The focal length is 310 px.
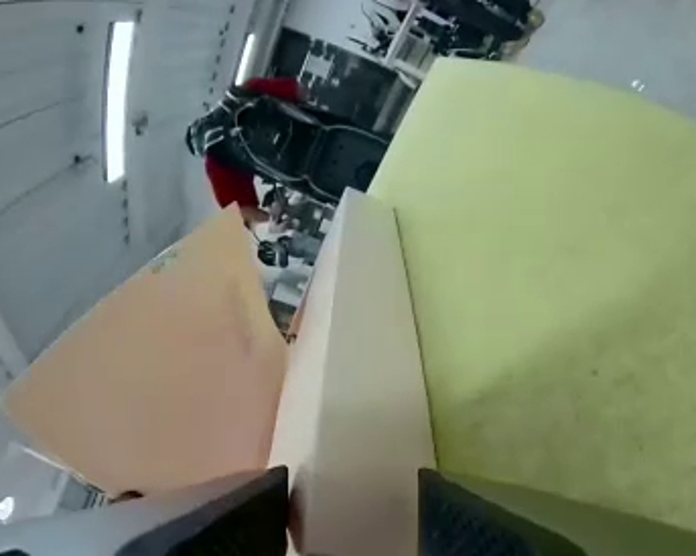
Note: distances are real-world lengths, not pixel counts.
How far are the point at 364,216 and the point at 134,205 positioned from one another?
159.92 inches

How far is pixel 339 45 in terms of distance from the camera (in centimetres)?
535.8

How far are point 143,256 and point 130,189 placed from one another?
93.3cm

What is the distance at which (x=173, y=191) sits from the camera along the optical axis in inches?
163.70

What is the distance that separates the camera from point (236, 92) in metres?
1.29

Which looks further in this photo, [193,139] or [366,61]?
[366,61]

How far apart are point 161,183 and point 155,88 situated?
4.212 ft

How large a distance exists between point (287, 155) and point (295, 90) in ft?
1.09

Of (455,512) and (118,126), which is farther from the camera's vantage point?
(118,126)

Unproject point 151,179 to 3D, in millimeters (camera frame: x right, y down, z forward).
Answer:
(-2430, -1293, 3463)

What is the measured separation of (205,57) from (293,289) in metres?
3.59

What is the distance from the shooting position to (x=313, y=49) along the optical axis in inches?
212.00

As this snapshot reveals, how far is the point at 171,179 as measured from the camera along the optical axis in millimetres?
3984

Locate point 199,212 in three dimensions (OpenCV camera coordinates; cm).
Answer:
(-225.6, -105.7, 449.4)

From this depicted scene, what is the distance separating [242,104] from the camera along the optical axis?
1.27 metres

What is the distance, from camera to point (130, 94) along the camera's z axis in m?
2.47

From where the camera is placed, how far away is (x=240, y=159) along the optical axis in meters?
1.36

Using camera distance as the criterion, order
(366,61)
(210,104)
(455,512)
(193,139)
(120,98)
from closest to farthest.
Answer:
1. (455,512)
2. (193,139)
3. (120,98)
4. (210,104)
5. (366,61)

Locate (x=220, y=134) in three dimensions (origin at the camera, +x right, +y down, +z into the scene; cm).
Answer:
(-58.5, -67.5, 133.9)

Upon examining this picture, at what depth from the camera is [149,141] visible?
311.3 centimetres

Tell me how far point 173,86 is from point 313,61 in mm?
3318

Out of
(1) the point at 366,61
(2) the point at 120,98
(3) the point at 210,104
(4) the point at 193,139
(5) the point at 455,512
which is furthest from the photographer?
(1) the point at 366,61

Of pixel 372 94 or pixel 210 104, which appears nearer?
pixel 210 104
